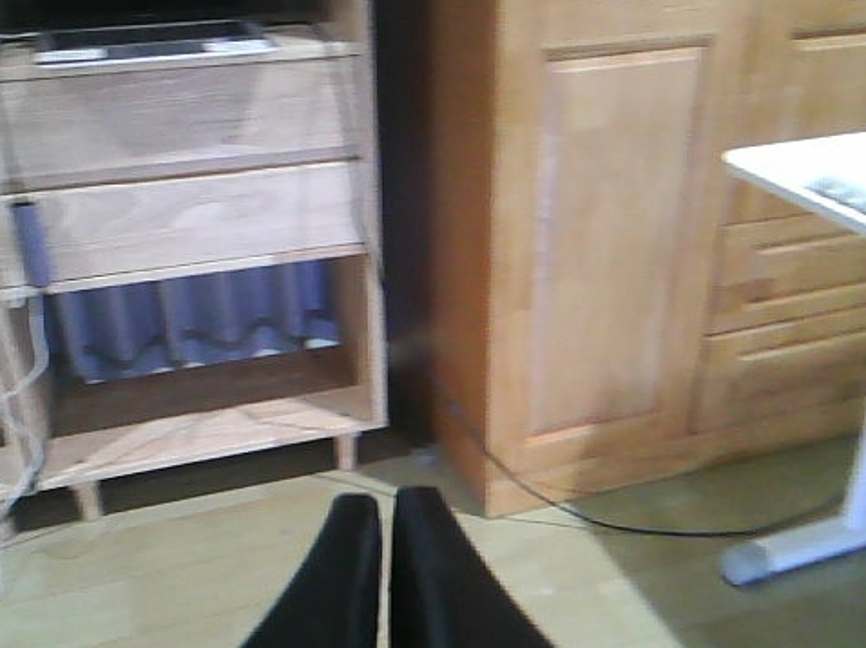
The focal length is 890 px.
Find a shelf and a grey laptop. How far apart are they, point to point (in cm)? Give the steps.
Shelf: pixel (171, 221), depth ~ 131.4 cm
Grey laptop: pixel (134, 47), depth ~ 122.0 cm
Difference across the image ~ 22.6 cm
Depth difference = 131.4 - 122.0 = 9.4 cm
Distance = sqrt(difference across the image**2 + depth difference**2) = sqrt(22.6**2 + 9.4**2) = 24.5 cm
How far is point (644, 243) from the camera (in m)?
1.369
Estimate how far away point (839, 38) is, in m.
1.319
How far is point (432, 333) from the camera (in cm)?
159.6
